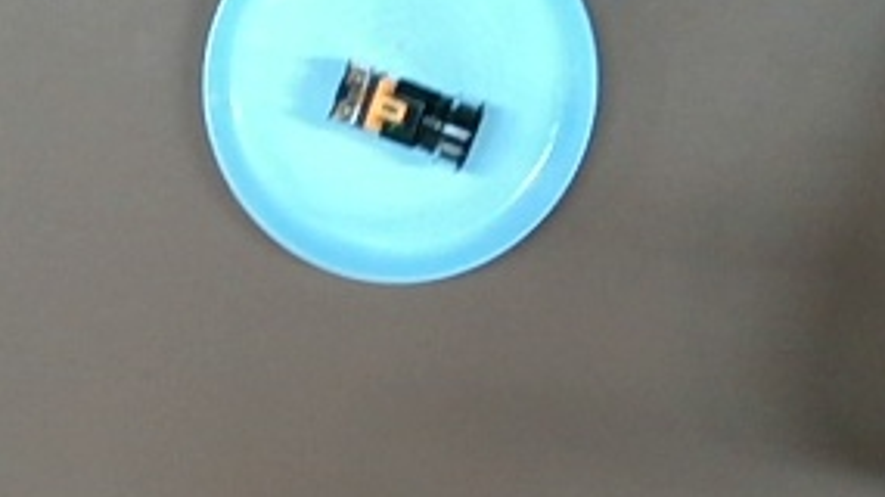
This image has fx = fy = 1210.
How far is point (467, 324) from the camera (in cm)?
61.5
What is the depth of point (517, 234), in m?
0.59
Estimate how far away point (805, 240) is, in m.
0.60
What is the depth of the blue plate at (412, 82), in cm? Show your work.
Physical span ≈ 18.5 cm
Edge pixels: (203, 82), (594, 82)
Span in pixels = 594 - 203 = 391 px
Depth = focal length × physical span / span in pixels = 1210 × 18.5 / 391 = 57.3 cm
